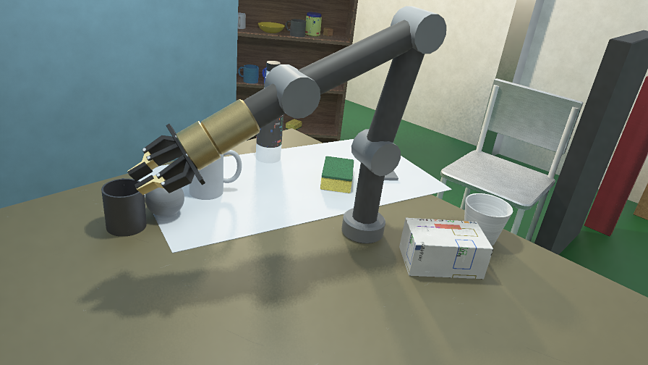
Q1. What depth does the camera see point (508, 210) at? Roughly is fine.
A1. 37 inches

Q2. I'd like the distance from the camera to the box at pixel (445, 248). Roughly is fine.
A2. 32 inches

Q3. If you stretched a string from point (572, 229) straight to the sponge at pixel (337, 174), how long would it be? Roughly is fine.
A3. 82 inches

